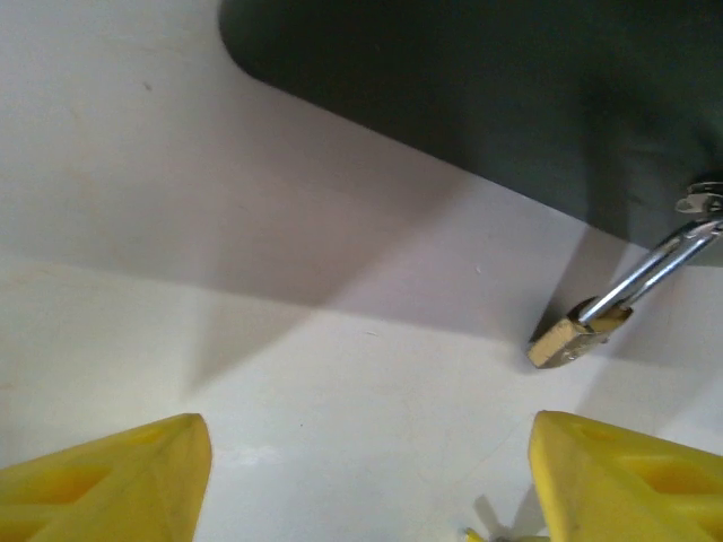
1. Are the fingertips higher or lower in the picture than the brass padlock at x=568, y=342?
lower
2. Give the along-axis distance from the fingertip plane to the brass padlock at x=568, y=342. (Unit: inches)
2.0 in
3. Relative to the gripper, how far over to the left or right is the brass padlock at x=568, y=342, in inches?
2.6 in to the right
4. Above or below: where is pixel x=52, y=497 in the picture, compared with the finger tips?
below
